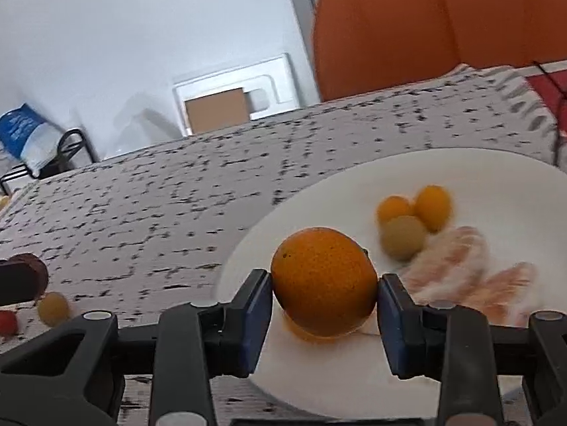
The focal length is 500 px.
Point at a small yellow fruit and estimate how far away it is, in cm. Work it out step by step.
Pixel: (403, 236)
Edges: (384, 251), (423, 224)
Size in pixels = √((423 − 384)² + (251 − 224)²) = 47 px
Real size ≈ 2.7 cm
Depth = focal length × real size ÷ size in pixels = 500 × 2.7 ÷ 47 = 28.7 cm
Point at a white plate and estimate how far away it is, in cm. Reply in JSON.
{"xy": [532, 213], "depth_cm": 26.2}
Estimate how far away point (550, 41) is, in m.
0.725
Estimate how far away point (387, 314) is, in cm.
11.4
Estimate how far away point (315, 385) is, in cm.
20.1
